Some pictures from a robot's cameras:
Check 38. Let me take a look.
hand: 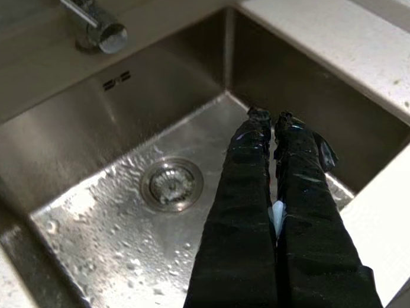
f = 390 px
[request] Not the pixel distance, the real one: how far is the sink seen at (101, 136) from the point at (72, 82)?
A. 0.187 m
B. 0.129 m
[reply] B. 0.129 m
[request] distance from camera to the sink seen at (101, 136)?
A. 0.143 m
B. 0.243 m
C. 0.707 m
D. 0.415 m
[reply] C. 0.707 m
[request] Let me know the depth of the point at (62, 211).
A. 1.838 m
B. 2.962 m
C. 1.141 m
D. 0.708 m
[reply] D. 0.708 m
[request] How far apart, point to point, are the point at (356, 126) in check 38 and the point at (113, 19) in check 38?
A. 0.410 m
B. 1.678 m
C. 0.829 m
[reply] A. 0.410 m
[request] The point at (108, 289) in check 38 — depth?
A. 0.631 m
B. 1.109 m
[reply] A. 0.631 m
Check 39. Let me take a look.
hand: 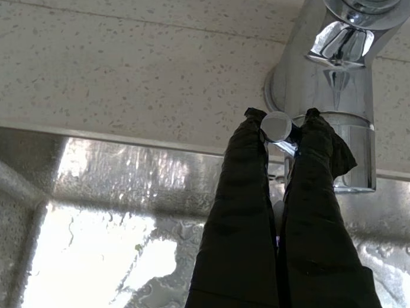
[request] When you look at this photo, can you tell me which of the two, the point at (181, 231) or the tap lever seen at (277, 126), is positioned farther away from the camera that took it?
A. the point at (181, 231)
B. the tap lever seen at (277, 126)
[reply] A. the point at (181, 231)
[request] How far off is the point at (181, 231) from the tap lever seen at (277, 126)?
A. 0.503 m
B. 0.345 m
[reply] B. 0.345 m
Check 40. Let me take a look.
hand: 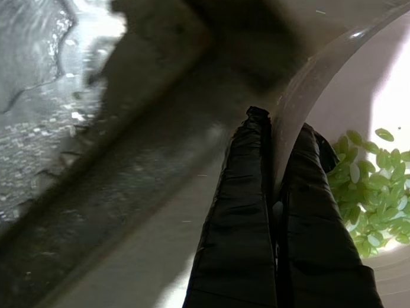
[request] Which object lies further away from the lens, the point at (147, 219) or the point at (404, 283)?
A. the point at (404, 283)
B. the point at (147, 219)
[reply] B. the point at (147, 219)
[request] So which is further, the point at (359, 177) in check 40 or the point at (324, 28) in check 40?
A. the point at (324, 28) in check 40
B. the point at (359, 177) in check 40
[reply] A. the point at (324, 28) in check 40
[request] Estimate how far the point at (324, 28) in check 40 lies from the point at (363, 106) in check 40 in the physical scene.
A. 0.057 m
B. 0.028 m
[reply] A. 0.057 m
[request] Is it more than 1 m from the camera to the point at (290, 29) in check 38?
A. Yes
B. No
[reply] B. No
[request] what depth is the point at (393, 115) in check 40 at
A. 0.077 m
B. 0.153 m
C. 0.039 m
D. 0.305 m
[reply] B. 0.153 m
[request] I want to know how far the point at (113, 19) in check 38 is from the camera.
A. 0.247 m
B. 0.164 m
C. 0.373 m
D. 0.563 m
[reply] D. 0.563 m
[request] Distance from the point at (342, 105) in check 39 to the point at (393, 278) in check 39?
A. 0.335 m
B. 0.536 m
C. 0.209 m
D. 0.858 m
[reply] A. 0.335 m
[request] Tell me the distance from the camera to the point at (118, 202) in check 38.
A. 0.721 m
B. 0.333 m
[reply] A. 0.721 m
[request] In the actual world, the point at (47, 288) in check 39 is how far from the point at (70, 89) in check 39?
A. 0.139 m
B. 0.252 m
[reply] B. 0.252 m
